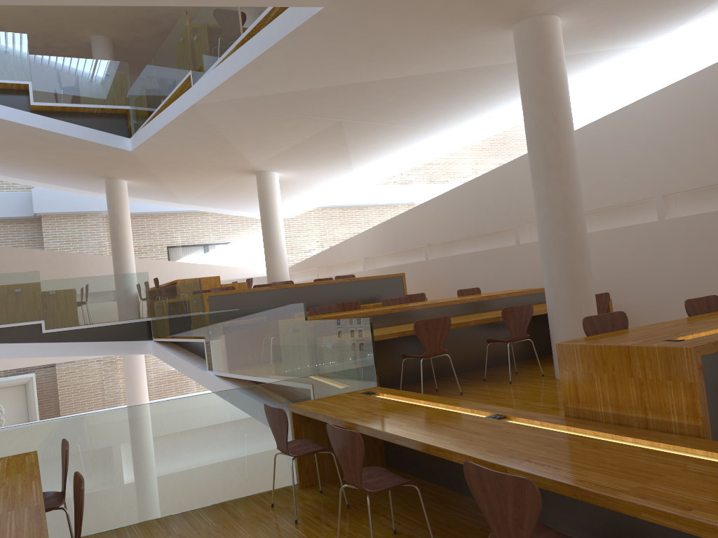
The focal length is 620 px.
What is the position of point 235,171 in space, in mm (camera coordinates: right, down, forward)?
(-2352, -1856, 11886)

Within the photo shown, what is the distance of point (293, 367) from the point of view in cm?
612

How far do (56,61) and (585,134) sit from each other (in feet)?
26.8

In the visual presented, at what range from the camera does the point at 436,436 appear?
10.2ft

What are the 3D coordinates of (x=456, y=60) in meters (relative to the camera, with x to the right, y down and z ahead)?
(1.04, -2.24, 6.68)

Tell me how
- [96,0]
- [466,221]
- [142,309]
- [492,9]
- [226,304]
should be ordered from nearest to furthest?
[96,0] → [492,9] → [226,304] → [466,221] → [142,309]

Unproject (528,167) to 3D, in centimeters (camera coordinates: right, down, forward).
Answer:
(226, -136, 830)

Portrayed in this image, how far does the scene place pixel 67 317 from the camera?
32.0 ft

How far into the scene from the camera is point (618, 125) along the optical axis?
23.1ft

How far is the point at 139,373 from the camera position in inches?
498

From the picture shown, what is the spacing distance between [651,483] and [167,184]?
40.2ft

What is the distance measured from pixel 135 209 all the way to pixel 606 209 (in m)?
11.2

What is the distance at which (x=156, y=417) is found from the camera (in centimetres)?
422

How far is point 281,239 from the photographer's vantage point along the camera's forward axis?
38.8ft

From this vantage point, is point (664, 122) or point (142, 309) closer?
point (664, 122)

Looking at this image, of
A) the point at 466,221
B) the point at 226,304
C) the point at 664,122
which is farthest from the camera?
the point at 466,221

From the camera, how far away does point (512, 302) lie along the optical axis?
708cm

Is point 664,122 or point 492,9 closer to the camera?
point 492,9

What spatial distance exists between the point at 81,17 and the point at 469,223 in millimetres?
8586

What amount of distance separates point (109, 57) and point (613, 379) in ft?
42.0

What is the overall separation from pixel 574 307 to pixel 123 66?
8595 millimetres

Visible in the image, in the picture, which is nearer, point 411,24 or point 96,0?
point 96,0

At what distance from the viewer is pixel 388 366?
618 centimetres
